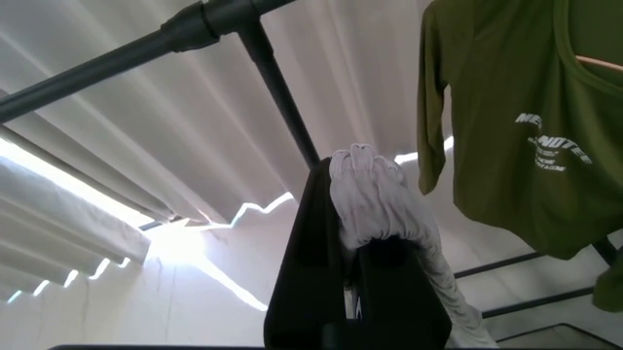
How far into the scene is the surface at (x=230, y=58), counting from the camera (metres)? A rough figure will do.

I'd estimate 1.01 metres.

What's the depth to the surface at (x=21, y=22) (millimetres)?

I'd estimate 830 millimetres.

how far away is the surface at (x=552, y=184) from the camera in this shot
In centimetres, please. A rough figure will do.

53 centimetres from the camera.

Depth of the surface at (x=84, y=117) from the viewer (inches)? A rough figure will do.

Maybe 42 inches.

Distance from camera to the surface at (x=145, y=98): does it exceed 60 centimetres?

yes

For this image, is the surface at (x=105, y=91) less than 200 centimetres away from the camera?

yes

